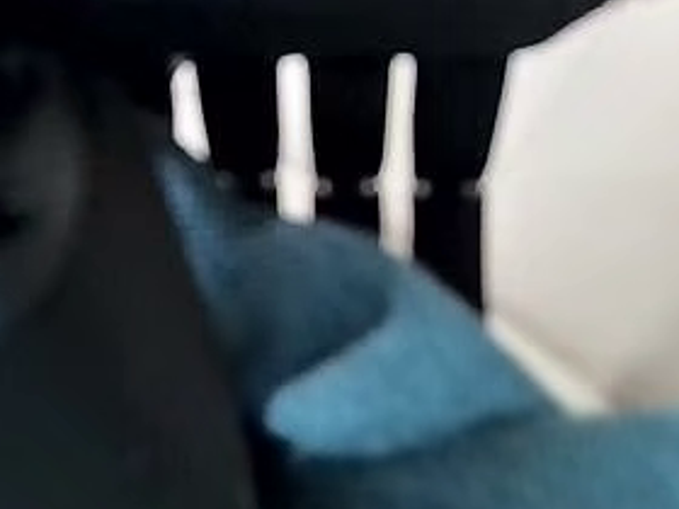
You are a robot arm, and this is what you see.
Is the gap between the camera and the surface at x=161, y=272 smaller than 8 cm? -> Yep.
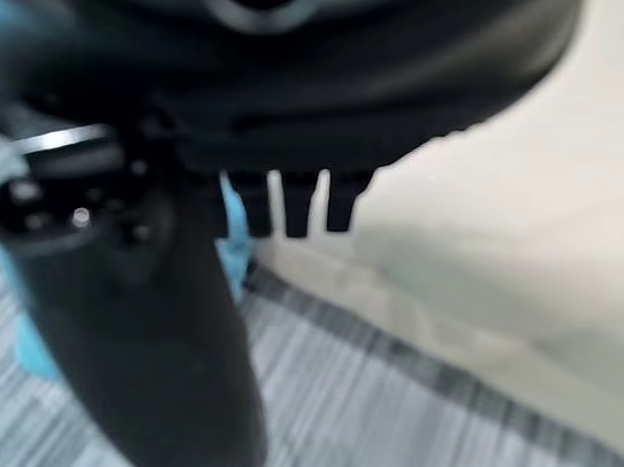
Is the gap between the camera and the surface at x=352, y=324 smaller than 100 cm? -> Yep.
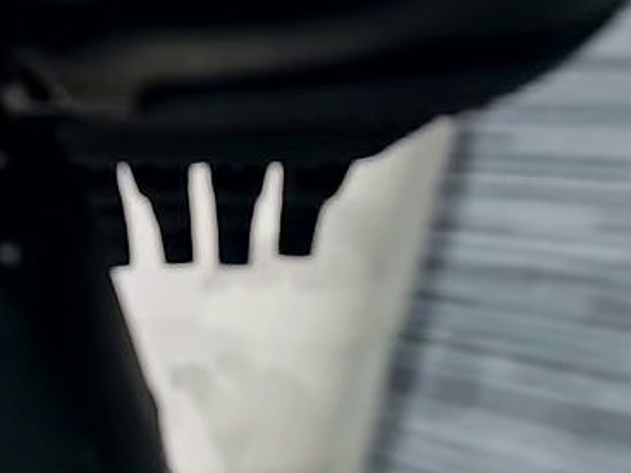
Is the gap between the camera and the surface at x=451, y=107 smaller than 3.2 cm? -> Nope.
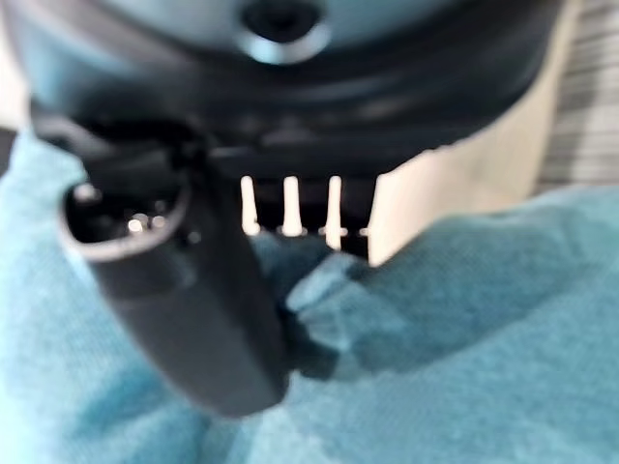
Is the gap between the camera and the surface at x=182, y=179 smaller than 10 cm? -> Yep.
